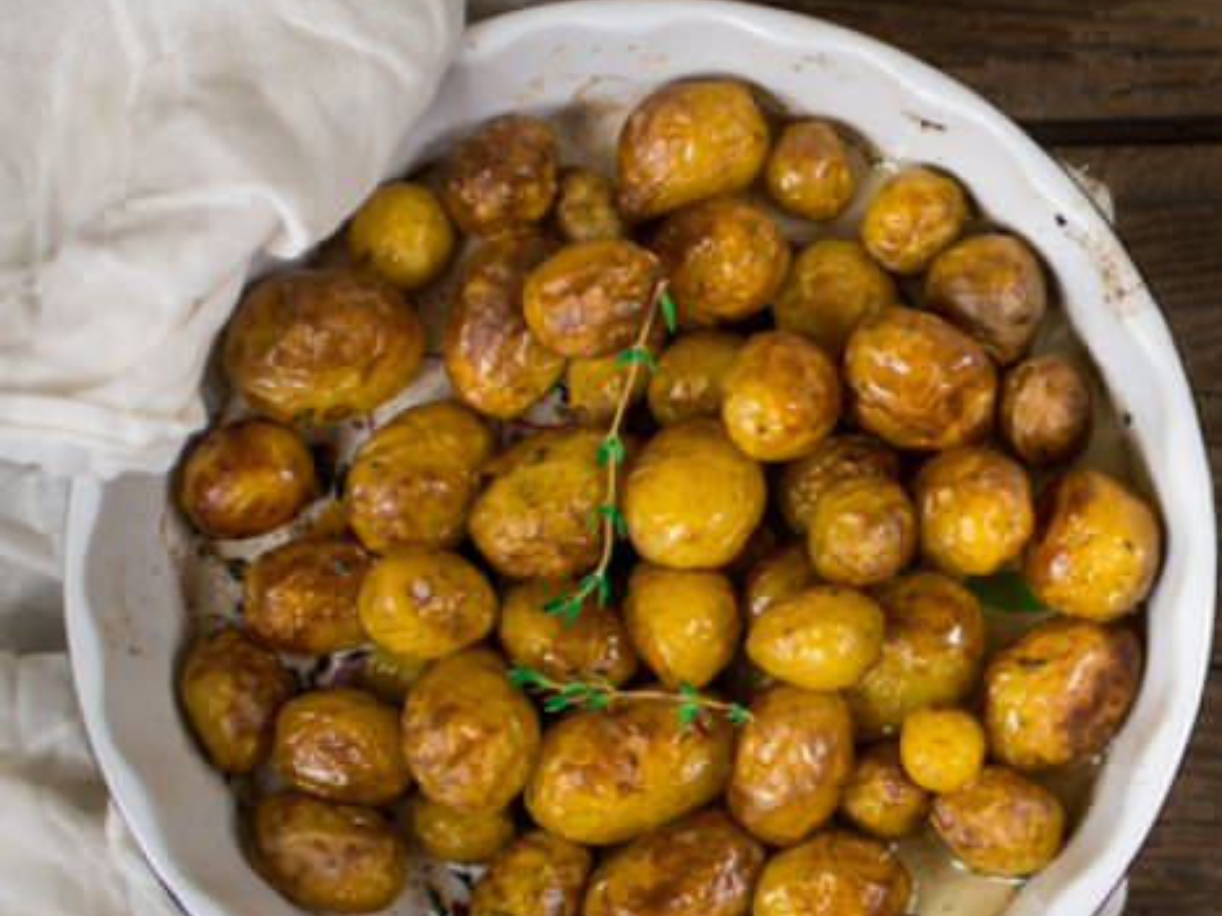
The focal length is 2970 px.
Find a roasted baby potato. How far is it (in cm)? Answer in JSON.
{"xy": [629, 770], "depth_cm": 71.8}
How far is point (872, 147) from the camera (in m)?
0.766
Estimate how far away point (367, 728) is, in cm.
73.4
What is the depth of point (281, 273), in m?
0.749
